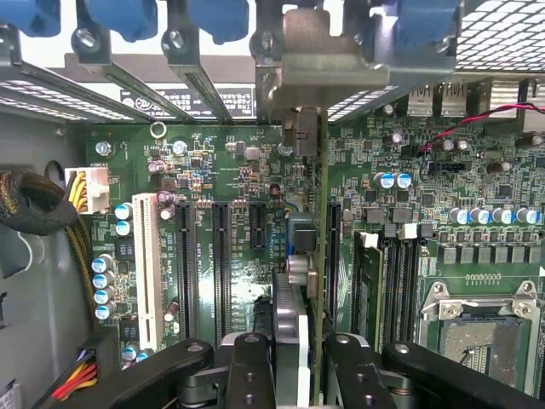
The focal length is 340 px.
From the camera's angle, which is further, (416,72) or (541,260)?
(541,260)

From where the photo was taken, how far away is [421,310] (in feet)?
0.656

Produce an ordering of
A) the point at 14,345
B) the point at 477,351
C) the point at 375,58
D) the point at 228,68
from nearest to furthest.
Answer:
the point at 375,58 < the point at 14,345 < the point at 228,68 < the point at 477,351

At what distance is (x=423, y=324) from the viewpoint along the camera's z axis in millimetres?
201

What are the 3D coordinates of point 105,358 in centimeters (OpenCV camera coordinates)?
(-9.0, 8.1, 17.9)

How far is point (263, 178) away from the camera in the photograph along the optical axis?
188 mm

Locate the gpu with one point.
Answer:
(320, 213)

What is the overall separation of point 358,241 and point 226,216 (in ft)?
0.247

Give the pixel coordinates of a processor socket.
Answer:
[480, 333]

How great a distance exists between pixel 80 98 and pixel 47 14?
0.171 feet

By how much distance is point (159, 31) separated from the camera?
0.073 m

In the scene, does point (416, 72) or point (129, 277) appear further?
point (129, 277)

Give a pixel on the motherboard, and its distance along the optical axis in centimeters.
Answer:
(231, 170), 18.7 centimeters

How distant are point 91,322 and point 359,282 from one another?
158 millimetres

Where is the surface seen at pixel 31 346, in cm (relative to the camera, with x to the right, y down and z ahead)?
(-10.9, 6.3, 15.0)

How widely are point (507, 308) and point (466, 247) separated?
0.049 metres

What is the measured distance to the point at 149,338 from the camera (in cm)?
18.3

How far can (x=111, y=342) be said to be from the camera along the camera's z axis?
18.6cm

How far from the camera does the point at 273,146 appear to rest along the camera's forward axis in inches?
7.33

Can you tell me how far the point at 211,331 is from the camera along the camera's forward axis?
196 mm
